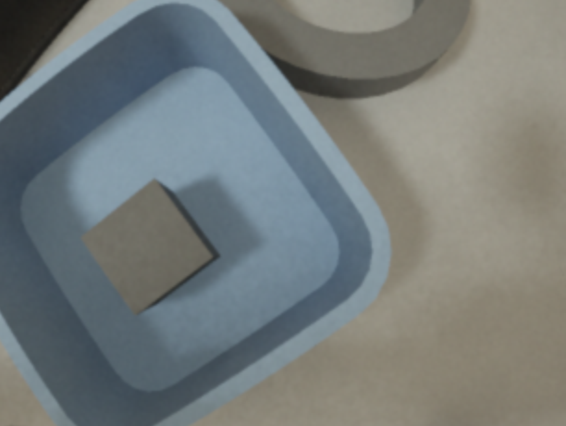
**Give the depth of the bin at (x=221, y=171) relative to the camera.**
Approx. 18.2 cm

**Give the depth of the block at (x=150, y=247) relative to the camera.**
Approx. 14.5 cm

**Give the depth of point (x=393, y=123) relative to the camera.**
Approx. 19.1 cm

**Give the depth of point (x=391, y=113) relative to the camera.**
Approx. 19.1 cm

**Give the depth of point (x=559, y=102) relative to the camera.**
Approx. 19.8 cm

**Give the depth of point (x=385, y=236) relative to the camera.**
Approx. 12.8 cm

